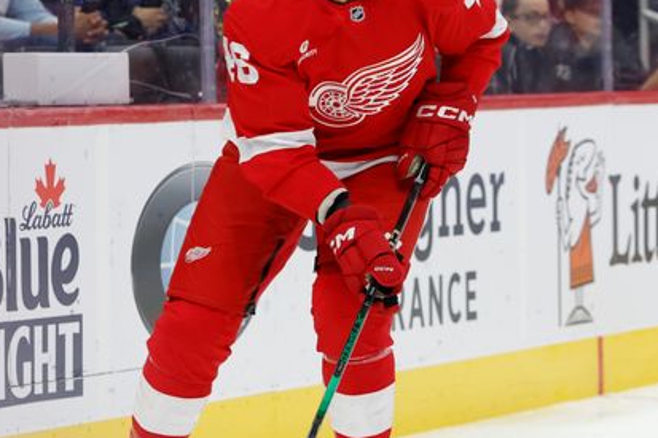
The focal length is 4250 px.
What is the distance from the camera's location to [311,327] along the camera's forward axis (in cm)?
1088

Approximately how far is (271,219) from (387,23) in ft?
1.74

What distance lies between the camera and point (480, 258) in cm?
1191

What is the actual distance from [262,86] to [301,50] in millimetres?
103

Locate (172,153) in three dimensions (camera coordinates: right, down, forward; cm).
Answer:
(-37, -15, 1009)

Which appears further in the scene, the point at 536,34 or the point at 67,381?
the point at 536,34

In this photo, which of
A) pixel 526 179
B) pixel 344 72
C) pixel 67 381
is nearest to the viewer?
pixel 344 72

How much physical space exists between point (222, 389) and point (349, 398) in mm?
2155

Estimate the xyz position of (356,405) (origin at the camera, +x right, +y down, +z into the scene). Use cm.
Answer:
(5, 36, 817)

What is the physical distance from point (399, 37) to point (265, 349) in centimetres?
269

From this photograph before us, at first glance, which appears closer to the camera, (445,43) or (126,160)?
(445,43)

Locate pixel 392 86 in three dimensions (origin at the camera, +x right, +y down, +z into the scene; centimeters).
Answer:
(12, -25, 806)

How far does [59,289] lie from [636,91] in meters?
4.10

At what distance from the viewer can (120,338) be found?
32.1ft

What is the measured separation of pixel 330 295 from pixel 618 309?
5027 mm

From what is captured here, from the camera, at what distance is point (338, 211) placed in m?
7.64

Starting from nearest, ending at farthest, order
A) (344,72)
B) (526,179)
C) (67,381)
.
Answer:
1. (344,72)
2. (67,381)
3. (526,179)

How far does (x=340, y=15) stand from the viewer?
7.85 meters

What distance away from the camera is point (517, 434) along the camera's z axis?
11470 millimetres

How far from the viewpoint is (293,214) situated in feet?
27.3

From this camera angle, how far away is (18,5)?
9660 millimetres

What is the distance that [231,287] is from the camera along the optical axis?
819 centimetres

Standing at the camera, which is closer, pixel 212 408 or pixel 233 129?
pixel 233 129
